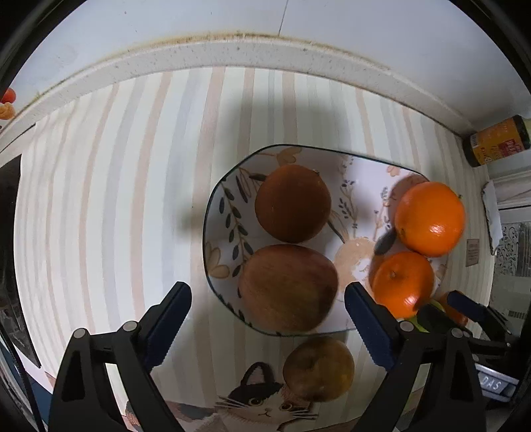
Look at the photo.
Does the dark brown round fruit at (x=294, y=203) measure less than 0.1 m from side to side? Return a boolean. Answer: True
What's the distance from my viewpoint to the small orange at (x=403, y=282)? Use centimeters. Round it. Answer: ~13 cm
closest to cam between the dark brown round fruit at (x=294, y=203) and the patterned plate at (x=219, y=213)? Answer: The dark brown round fruit
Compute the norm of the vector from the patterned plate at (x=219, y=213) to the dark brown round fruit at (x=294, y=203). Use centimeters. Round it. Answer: ~6 cm
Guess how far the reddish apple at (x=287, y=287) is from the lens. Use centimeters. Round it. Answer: ~11 cm
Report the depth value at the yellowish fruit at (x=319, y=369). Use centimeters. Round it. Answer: ~13 cm
